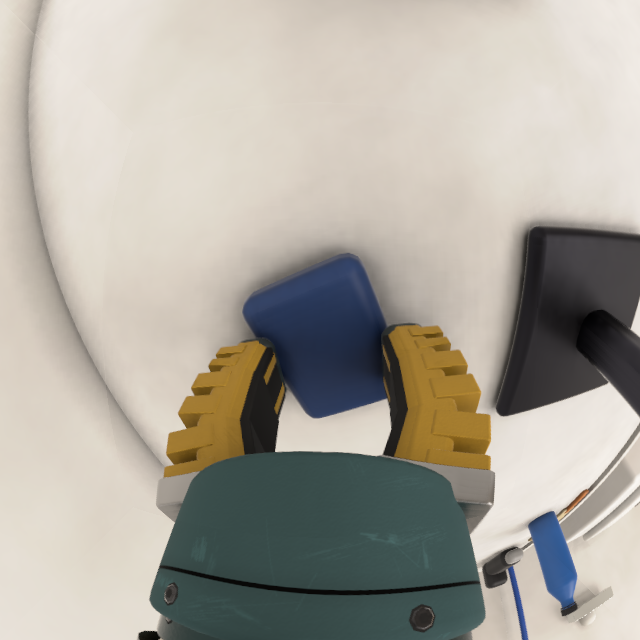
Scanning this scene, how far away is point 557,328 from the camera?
120 millimetres

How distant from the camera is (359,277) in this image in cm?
11.0

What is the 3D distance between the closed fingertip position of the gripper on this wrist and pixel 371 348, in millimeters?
23

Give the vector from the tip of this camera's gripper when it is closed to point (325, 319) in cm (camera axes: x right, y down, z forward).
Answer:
(-0.2, -2.4, 0.2)

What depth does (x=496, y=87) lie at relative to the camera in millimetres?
79

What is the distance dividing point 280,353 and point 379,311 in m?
0.05

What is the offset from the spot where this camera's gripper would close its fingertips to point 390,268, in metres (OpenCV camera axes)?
(0.029, -0.048, 0.012)

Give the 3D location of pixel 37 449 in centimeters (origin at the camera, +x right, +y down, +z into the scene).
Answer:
(-19.1, 8.7, 10.1)

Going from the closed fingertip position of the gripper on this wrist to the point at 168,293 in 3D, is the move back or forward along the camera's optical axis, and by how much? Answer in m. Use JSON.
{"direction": "forward", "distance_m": 0.025}

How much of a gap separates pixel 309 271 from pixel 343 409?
0.247ft

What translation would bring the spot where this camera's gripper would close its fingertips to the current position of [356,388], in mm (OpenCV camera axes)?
(14, 11, 18)

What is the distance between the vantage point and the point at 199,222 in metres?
0.12

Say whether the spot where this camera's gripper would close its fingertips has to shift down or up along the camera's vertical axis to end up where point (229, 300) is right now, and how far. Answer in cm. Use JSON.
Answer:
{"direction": "up", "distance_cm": 3.4}

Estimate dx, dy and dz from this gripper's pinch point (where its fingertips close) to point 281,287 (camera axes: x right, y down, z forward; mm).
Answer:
(-21, -37, 0)

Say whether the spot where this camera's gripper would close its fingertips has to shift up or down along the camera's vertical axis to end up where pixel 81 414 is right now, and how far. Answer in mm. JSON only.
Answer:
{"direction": "down", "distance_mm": 50}

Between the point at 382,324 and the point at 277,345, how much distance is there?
0.05 meters

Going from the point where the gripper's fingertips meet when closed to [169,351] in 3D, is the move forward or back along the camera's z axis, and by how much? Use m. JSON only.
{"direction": "forward", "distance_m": 0.043}

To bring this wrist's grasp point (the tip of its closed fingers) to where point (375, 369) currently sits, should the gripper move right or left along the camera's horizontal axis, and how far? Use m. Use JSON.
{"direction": "right", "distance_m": 0.022}

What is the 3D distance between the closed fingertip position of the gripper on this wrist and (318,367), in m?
0.01

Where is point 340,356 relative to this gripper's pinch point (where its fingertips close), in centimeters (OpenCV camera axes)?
(0.5, -0.7, 1.0)
